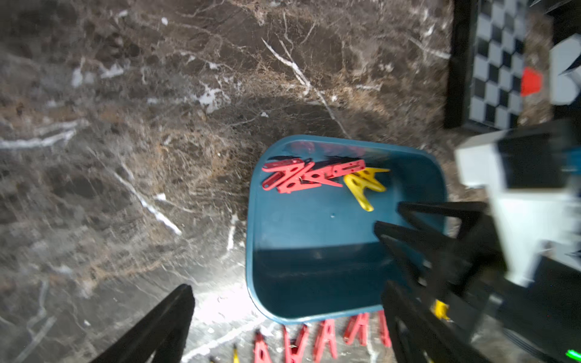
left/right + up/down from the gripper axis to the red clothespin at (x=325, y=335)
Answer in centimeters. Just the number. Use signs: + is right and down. 5.1, 19.6
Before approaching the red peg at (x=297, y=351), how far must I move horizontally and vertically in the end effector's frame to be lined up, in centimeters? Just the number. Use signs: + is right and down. 1.5, 20.1
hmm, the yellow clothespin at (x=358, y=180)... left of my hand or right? right
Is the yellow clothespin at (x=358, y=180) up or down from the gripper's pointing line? down
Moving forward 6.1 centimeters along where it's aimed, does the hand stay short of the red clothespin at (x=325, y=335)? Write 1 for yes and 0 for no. 1
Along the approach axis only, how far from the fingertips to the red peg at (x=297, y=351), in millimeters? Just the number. 69
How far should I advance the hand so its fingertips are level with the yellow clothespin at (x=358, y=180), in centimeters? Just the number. 17.8
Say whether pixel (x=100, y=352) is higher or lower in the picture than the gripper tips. lower
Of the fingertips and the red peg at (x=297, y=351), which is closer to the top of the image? the fingertips
